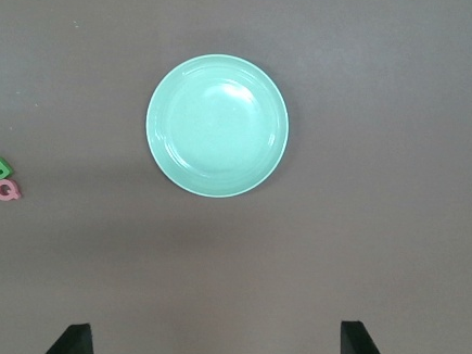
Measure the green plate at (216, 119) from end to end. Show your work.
Physical size ≈ 19.8 cm
Edge pixels: (217, 54), (217, 197)
Size in pixels = 197 - 54 = 143 px
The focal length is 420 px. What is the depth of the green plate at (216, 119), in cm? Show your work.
Distance = focal length * physical size / size in pixels = 420 * 19.8 / 143 = 58.2 cm
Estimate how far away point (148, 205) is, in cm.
63.1
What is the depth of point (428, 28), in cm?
58.2
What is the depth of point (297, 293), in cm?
65.1
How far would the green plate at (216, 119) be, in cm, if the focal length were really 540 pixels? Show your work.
Distance = focal length * physical size / size in pixels = 540 * 19.8 / 143 = 74.8 cm
